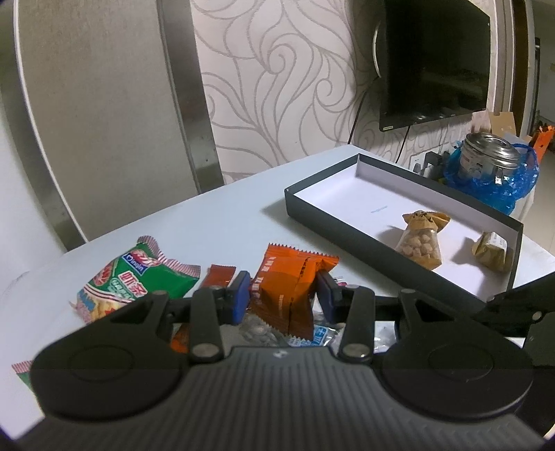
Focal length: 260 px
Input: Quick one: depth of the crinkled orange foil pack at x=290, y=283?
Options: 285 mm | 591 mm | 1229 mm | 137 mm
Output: 137 mm
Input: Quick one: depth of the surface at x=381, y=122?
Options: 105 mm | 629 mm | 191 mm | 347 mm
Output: 629 mm
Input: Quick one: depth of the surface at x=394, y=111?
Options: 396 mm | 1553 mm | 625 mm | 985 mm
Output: 625 mm
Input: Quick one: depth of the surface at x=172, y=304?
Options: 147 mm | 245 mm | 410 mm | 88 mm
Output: 88 mm
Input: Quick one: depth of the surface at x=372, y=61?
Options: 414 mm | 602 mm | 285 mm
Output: 602 mm
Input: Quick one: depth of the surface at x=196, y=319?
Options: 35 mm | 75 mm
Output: 75 mm
